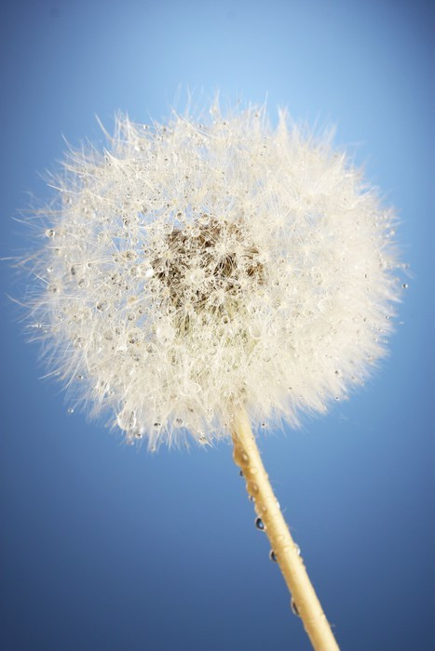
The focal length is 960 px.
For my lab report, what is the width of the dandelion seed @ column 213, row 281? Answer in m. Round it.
~0.04 m

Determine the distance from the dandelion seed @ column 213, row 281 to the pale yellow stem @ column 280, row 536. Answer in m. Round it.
~0.03 m

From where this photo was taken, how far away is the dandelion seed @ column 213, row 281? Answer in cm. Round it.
~11 cm

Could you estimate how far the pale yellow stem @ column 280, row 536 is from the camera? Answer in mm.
~110 mm

